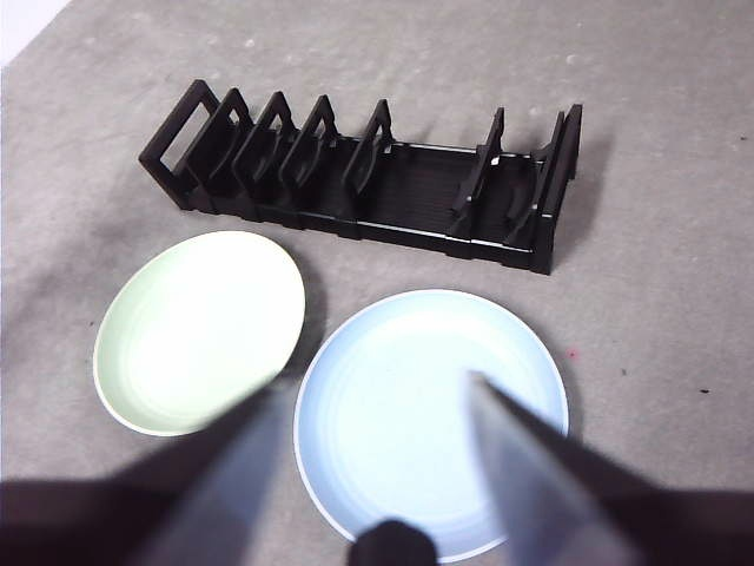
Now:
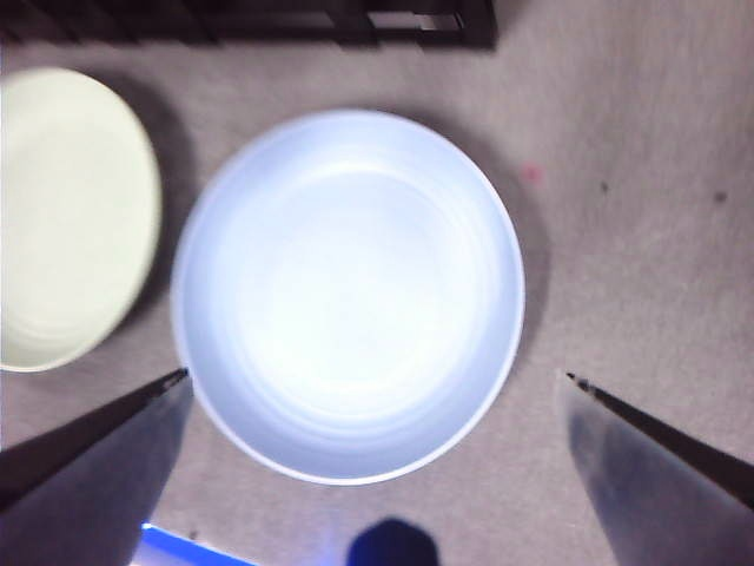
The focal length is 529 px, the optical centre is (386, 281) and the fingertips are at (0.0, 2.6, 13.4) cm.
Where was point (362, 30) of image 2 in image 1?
[464, 245]
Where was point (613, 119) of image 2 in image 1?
[629, 329]
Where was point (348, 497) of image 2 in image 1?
out of view
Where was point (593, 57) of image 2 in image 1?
[616, 289]
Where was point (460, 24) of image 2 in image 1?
[530, 250]
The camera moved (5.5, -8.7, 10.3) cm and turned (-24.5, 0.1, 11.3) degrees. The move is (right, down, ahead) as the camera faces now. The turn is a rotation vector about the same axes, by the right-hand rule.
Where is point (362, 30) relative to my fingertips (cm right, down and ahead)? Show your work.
Same point in image 1: (464, 245)
Lens distortion: small
With the camera's turn undone = (464, 245) rotated by (24.5, -0.1, -11.3) degrees = (440, -21)
Parallax in x = 440 − 362 = 78 px
Pixels from centre = 440 − 386 = 54 px
Depth = (focal length × move right − pixels from centre × move ahead) ÷ parallax = (529 × 5.5 − 54 × 10.3) ÷ 78 = (2909.5 − 556.2) ÷ 78 = 2353.3 ÷ 78 = 30.2 cm
Right of the camera = (x − centre x) × depth ÷ focal length = (362 − 386) × 30.2 ÷ 529 = -1.4 cm
Down from the camera = (y − centre y) × depth ÷ focal length = (30 − 281) × 30.2 ÷ 529 = -14.3 cm
From the fingertips = (right, down, depth) − fingertips = (-1.4, -14.3, 30.2) − (0.0, 2.6, 13.4) = (-1.4, -16.9, 16.8) cm
Is that point where the fingertips would close? no
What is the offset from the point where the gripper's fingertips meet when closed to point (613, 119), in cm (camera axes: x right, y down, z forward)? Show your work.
Same point in image 1: (629, 329)
Lens distortion: small
With the camera's turn undone = (629, 329) rotated by (24.5, -0.1, -11.3) degrees = (628, 43)
Parallax in y = 43 − 119 = -76 px
Pixels from centre = 43 − 281 = -238 px
Depth = (focal length × move down − pixels from centre × move ahead) ÷ parallax = (529 × (-8.7) − (-238) × 10.3) ÷ (-76) = (-4602.3 − (-2451.4)) ÷ (-76) = -2150.9 ÷ (-76) = 28.3 cm
Right of the camera ≈ 12.0 cm
Down from the camera ≈ -8.6 cm
From the fingertips = (right, down, depth) − fingertips = (12.0, -8.6, 28.3) − (0.0, 2.6, 13.4) = (12.0, -11.2, 14.9) cm
Is that point where the fingertips would close? no
